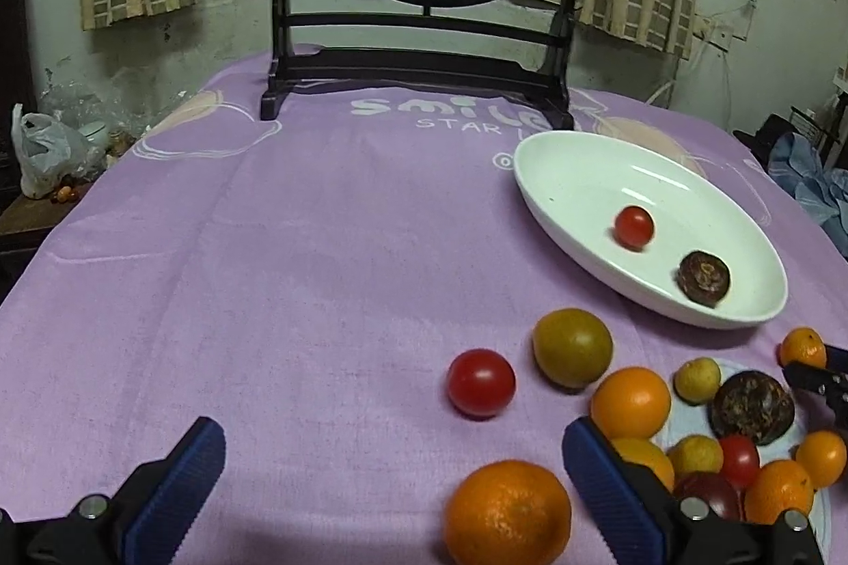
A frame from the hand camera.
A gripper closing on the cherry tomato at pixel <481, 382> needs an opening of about 0.030 m.
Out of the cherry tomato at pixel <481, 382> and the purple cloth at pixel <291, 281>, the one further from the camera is the purple cloth.
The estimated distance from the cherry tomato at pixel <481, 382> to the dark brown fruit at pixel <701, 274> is 0.186 m.
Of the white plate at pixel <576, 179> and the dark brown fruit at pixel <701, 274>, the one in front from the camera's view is the dark brown fruit.
